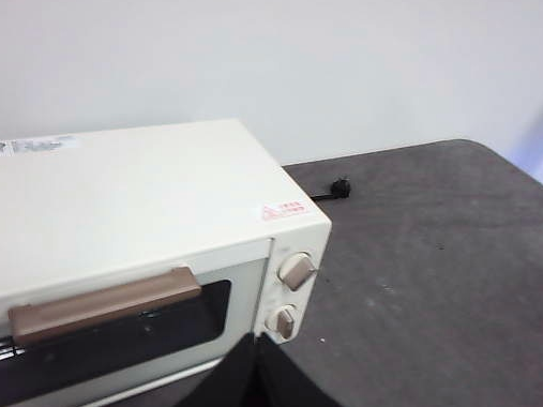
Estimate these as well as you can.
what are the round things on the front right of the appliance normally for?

turning to adjust its settings

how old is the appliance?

Can't tell its age from a photo.

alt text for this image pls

A white toaster oven with a brown handle sits on a dark gray surface against a pale wall.

Would moving the gripper 300 millimetres in its pointing direction leave it still before the oven at (x=108, y=252)? (Y/N)

N

